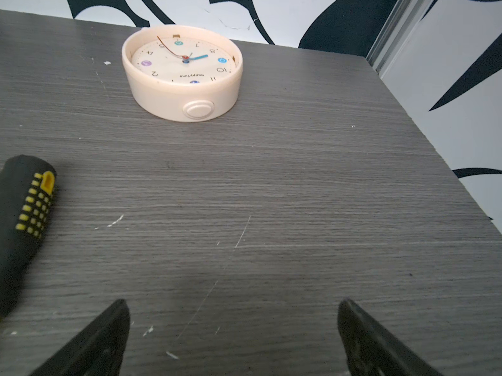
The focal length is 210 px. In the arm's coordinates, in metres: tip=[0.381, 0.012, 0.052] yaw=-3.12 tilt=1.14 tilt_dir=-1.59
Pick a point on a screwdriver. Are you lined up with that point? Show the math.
Screwdriver: at (7, 234)
Spot straight below the gripper: (231, 321)
Error right in the picture ≈ -0.132 m
Error up in the picture ≈ 0.037 m
Picture right, in the arm's axes = (cos(yaw), sin(yaw)) = (cos(-3.12), sin(-3.12)) = (-1.000, -0.022)
Picture up, in the arm's axes = (-sin(yaw), cos(yaw)) = (0.022, -1.000)
Move = error right × picture right + error up × picture up = -0.132 × (-1.000, -0.022) + 0.037 × (0.022, -1.000) = (0.133, -0.034) m
New position = tip + move = (0.381, 0.012) + (0.133, -0.034) = (0.514, -0.022) m
Length of the move = √(0.133² + (-0.034)²) = 0.137 m
Lined up (within 0.02 m)? 0.137 ≥ 0.02, so no
